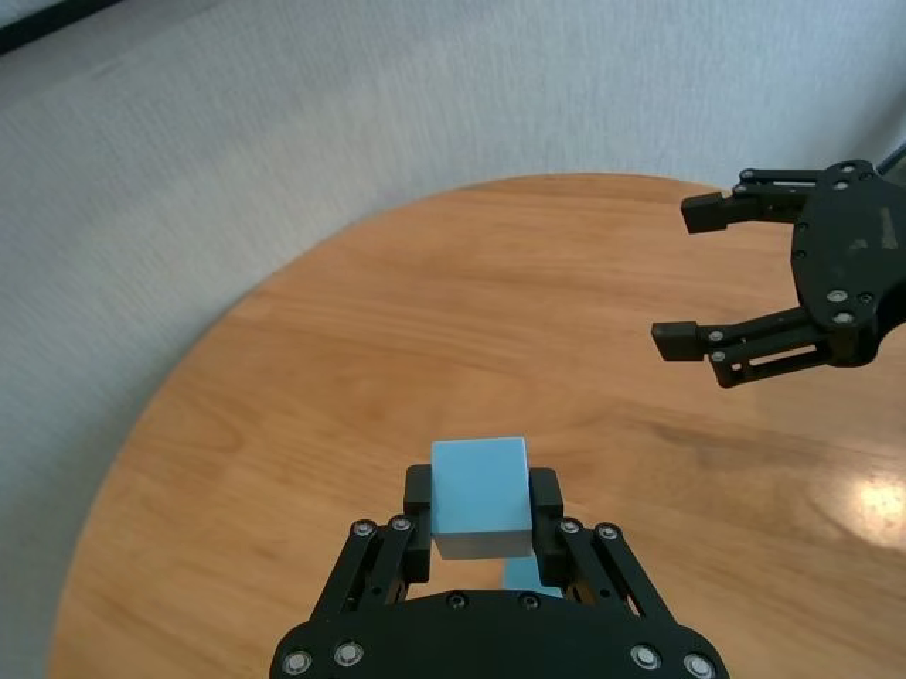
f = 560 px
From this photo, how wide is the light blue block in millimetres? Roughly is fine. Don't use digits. twenty-eight millimetres
